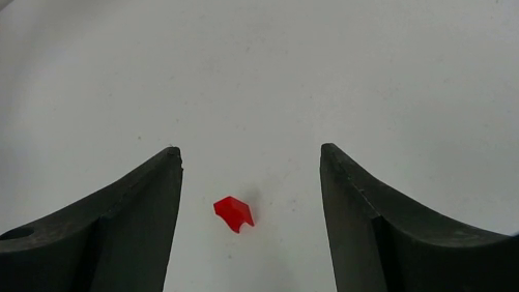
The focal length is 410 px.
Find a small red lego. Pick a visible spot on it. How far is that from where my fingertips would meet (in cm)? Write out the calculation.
Where the fingertips would meet: at (250, 154), depth ≈ 14.9 cm
Small red lego: at (234, 211), depth ≈ 31.9 cm
Forward = object depth − fingertip depth = 31.9 − 14.9 = 17.0 cm
Right of the fingertips ≈ -1.9 cm
Down from the fingertips ≈ 6.7 cm
Total distance = √(forward² + right² + down²) = √(17.0² + (-1.9)² + 6.7²) = 18.4 cm
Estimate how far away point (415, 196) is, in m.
0.291
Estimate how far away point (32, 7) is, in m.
0.679
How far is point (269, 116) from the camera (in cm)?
37.5
